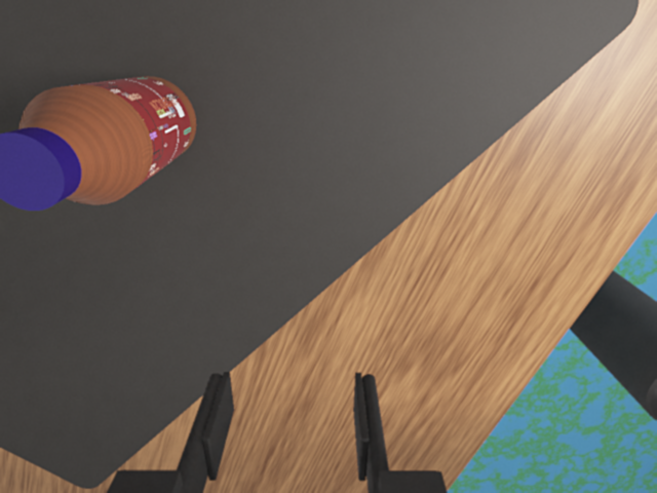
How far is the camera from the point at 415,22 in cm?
26.6

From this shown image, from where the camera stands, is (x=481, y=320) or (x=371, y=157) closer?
(x=371, y=157)

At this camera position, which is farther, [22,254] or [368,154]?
[22,254]

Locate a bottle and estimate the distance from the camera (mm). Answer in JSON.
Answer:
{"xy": [93, 142], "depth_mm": 175}

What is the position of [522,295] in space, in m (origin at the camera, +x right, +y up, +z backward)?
(0.168, -0.042, -0.357)

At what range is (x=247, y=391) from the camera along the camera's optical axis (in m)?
0.39

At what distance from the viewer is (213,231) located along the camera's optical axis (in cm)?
32.3

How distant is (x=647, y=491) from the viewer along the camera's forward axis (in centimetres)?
193.6

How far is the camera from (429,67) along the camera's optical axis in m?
0.28

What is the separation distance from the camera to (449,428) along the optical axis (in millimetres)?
423

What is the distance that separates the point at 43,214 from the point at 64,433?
0.776 ft

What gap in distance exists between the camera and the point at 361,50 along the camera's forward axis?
27.2 centimetres

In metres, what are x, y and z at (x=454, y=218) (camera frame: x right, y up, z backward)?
(0.099, 0.022, -0.325)

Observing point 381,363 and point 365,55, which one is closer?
point 365,55

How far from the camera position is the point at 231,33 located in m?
0.27

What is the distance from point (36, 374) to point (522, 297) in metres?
0.44

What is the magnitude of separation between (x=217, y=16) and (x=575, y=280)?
0.34m

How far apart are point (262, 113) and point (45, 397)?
0.34 meters
